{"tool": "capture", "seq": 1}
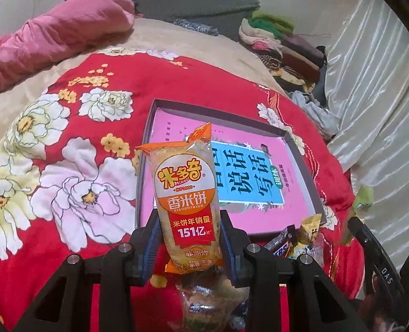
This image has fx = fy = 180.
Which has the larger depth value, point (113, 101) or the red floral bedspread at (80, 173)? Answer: point (113, 101)
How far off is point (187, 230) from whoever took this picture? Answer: I'd estimate 10cm.
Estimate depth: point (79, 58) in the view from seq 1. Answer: Somewhere near 41cm.
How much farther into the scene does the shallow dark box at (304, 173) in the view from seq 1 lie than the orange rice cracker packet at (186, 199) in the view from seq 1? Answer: About 22cm.
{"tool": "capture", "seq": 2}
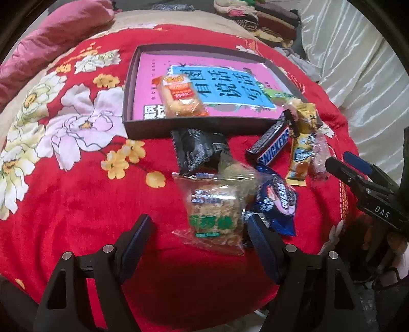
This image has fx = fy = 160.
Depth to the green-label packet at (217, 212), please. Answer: It's 11cm away.
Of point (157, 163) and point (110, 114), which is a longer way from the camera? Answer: I'd go with point (110, 114).
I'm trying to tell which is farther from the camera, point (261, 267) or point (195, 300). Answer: Point (261, 267) sits farther back.
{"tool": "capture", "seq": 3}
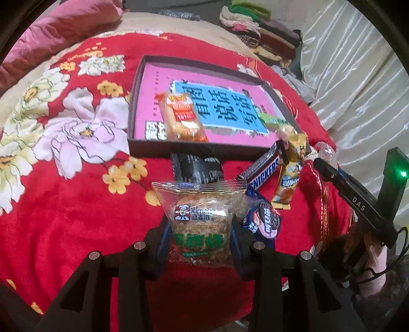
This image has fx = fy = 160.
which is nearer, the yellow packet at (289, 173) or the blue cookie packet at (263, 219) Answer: The blue cookie packet is in front.
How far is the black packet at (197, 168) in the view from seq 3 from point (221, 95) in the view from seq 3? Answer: Just about 19cm.
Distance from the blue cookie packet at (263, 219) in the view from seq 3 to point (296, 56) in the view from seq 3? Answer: Around 200cm.
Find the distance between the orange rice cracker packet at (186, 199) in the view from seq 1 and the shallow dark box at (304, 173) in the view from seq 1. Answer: roughly 31cm
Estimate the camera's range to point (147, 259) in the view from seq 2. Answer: About 11cm.
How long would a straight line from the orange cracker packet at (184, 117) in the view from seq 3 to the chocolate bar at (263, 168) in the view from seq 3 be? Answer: About 11cm apart.
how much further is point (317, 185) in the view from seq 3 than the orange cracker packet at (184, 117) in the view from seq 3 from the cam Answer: Something like 7cm.
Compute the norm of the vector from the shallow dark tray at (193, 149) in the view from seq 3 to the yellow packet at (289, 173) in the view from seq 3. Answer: Best guess: 14cm.
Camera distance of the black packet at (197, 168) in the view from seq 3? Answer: Somewhere near 15cm.
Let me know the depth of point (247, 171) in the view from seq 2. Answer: It's about 13cm away.
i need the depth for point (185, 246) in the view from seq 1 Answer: Its depth is about 10cm.
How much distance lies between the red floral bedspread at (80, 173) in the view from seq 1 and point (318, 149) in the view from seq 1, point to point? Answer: 56cm
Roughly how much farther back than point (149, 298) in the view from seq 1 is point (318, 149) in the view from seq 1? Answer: 30cm behind.
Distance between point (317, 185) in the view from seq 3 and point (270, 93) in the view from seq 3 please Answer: It's about 24cm.
